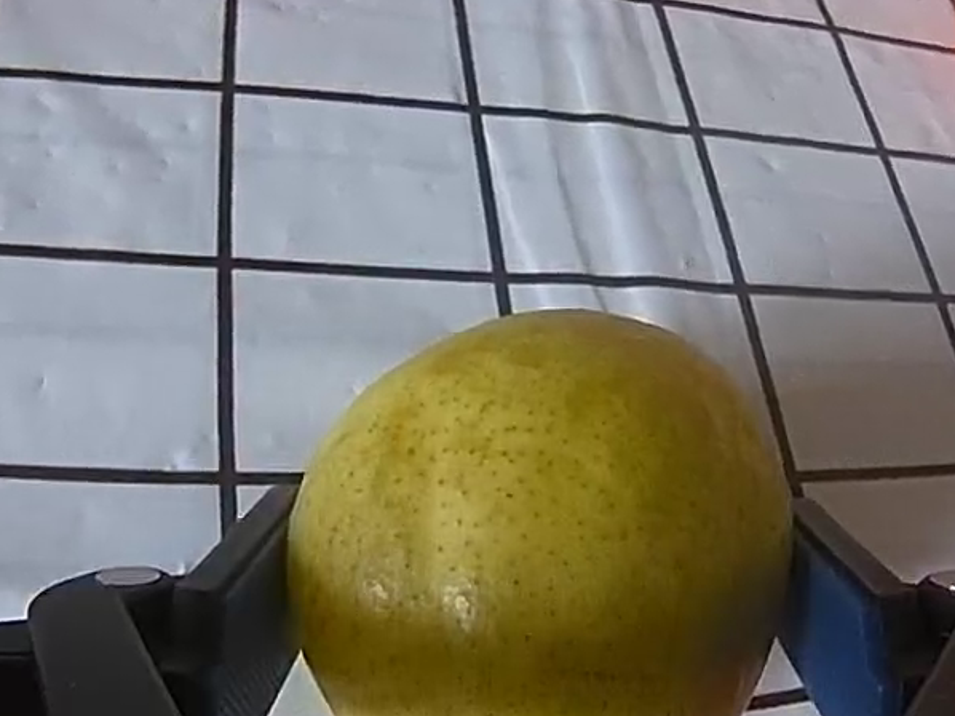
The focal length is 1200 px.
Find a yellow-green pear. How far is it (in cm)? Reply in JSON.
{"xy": [540, 574], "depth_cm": 10.9}
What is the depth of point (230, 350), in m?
0.18
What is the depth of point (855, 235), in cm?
24.0
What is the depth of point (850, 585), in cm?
11.1
